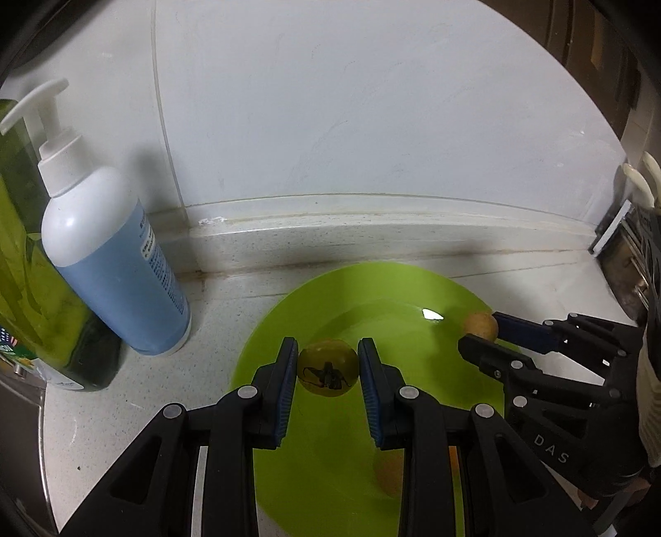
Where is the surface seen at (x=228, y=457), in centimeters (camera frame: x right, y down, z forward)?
(-2.5, 4.4, 4.9)

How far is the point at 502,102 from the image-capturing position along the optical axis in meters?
0.132

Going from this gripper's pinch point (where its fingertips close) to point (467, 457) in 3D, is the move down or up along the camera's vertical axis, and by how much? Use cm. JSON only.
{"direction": "down", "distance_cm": 1.9}

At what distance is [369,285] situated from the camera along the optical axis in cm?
19.5

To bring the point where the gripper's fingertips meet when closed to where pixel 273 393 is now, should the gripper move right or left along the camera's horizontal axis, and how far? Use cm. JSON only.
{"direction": "left", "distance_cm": 1.9}

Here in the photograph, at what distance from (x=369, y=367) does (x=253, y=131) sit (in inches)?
5.95

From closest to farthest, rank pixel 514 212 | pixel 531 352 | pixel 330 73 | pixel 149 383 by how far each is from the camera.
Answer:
pixel 330 73 → pixel 149 383 → pixel 531 352 → pixel 514 212

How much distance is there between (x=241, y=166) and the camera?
0.156 m

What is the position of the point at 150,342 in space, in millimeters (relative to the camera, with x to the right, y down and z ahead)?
(-116, 40, 133)

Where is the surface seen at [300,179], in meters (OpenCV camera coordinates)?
(-0.020, -0.074, 0.175)

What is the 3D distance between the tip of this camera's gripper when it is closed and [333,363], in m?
0.020

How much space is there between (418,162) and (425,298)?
110 mm

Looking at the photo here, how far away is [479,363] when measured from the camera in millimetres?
127

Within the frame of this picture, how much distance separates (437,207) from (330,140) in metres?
0.121

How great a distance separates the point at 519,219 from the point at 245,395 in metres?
0.335

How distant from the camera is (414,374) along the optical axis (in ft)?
0.543

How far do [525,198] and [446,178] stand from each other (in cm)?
13.4

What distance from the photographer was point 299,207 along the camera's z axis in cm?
19.2

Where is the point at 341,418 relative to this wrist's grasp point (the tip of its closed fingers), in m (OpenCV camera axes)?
(0.009, 0.052, 0.013)

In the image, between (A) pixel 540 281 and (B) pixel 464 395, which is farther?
(A) pixel 540 281

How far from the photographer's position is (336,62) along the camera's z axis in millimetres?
109

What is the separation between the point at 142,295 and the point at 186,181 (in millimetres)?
90

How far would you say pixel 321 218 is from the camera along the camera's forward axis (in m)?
0.198

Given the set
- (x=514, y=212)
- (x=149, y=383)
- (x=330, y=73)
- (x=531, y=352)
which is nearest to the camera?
(x=330, y=73)

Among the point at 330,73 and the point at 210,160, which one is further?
the point at 210,160

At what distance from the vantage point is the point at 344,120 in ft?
0.470

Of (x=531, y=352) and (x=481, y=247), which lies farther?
(x=481, y=247)
